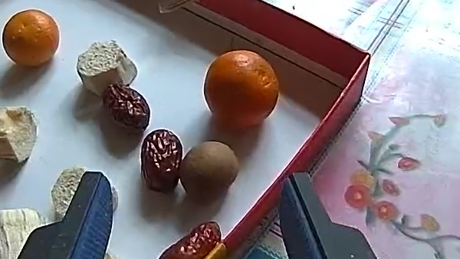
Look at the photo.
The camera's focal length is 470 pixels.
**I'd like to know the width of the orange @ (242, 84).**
Looks like 3.3 cm.

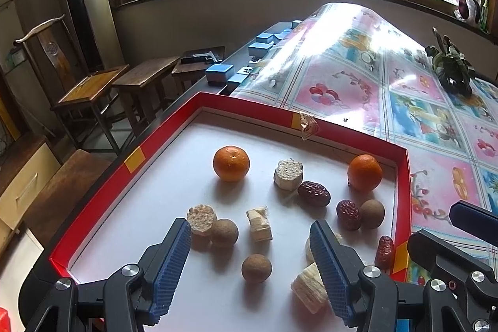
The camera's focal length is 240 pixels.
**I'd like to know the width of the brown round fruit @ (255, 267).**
Looks like 2.1 cm.

